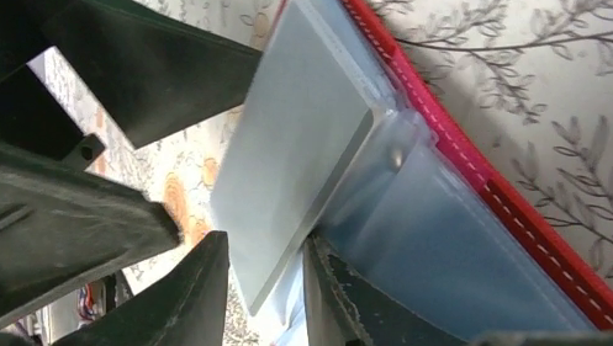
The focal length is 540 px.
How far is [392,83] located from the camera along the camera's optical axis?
5.36 inches

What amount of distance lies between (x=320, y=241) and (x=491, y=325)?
0.141 ft

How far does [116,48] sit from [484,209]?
13.9 centimetres

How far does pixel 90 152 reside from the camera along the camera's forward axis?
0.695ft

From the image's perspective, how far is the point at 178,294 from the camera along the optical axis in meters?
0.10

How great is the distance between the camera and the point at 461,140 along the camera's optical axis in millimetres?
120

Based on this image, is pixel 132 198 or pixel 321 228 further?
pixel 321 228

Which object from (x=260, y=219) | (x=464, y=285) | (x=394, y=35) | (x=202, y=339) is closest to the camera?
(x=202, y=339)

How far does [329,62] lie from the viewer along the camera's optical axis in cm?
14.3

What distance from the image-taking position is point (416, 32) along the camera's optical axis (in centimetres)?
13.5

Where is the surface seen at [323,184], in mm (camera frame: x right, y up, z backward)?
(4, -3, -144)

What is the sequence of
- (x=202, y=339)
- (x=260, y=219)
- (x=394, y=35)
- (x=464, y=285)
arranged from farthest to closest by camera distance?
(x=260, y=219)
(x=394, y=35)
(x=464, y=285)
(x=202, y=339)

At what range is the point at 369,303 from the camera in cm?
9.3

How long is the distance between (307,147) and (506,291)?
66 millimetres

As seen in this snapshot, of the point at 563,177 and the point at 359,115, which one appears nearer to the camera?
the point at 563,177

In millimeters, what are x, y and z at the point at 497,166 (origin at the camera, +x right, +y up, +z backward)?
(41, 1, -119)

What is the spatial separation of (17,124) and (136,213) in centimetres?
10.8

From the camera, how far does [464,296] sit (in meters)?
0.12

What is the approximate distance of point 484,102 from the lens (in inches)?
4.75

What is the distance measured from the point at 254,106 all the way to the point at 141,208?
6.7 centimetres

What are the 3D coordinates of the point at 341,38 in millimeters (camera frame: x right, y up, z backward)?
(9, 37, -146)

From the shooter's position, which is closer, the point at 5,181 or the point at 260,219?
the point at 5,181
